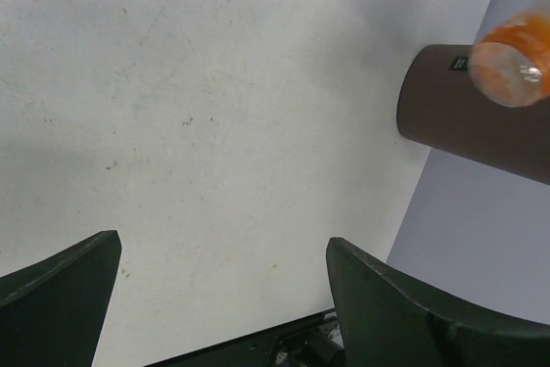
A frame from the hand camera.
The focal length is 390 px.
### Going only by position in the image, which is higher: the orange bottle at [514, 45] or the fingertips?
The orange bottle at [514, 45]

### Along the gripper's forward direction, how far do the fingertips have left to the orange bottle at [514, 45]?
Approximately 7.7 in

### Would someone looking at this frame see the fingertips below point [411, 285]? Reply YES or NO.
NO

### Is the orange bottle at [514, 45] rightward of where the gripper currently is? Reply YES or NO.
YES

